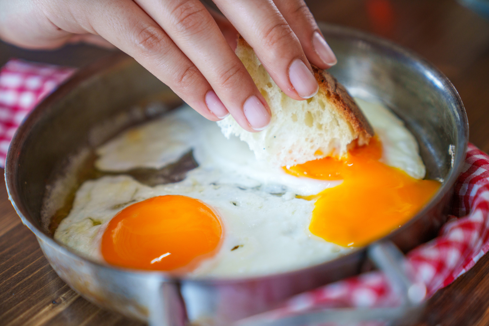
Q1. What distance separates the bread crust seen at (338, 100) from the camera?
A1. It's about 0.191 meters away.

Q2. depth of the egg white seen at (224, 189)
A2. It's 0.198 meters away.

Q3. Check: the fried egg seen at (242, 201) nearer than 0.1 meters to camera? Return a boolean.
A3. false

